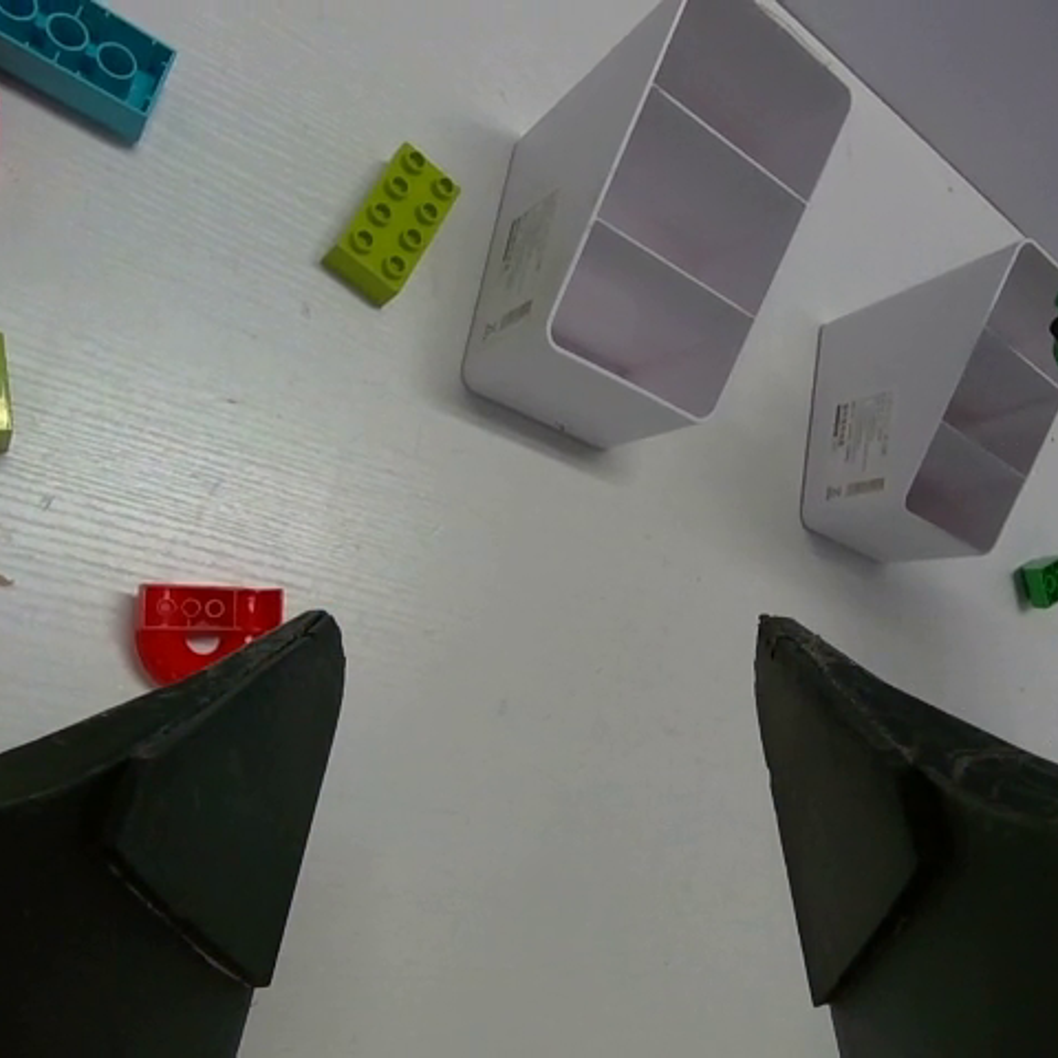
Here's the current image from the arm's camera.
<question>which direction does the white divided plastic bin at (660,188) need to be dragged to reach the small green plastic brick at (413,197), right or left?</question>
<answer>left</answer>
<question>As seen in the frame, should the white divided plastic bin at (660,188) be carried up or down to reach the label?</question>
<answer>down</answer>
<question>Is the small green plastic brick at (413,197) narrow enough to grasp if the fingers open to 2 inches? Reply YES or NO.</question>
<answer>YES</answer>
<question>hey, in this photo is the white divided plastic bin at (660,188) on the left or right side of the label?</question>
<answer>left</answer>
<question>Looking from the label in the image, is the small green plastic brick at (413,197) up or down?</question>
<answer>up</answer>
